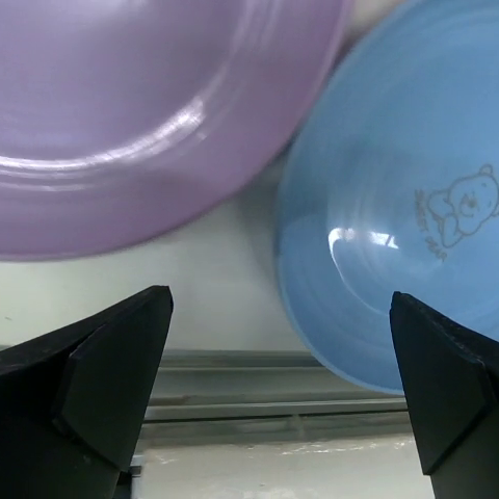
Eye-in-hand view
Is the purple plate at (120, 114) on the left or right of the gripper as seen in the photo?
left
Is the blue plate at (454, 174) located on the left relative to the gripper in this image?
nope
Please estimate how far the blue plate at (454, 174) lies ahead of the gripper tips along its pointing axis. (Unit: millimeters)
69 mm
